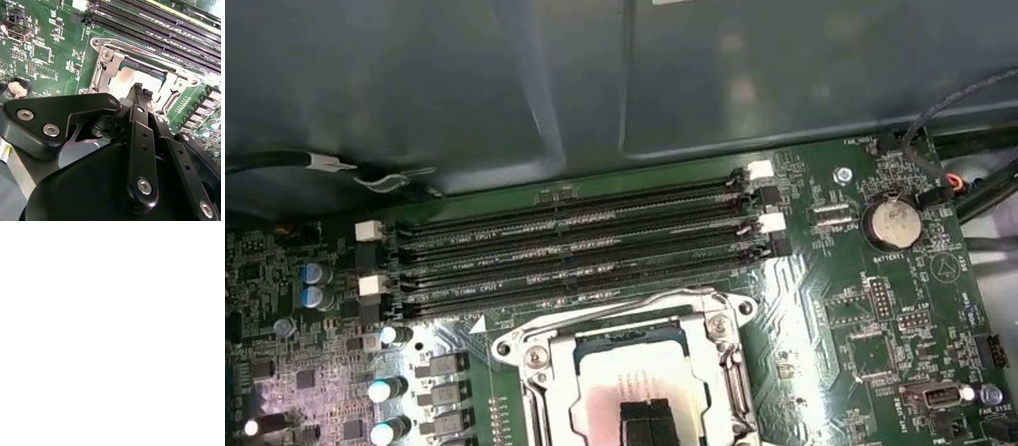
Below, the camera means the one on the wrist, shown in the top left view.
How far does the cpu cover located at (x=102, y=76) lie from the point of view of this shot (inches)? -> 6.6
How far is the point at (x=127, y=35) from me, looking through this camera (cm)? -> 14.3
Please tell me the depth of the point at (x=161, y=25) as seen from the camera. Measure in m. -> 0.133
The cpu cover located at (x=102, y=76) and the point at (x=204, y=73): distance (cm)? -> 9.0
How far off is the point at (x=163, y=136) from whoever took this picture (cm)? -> 10.2
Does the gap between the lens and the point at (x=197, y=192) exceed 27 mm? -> yes
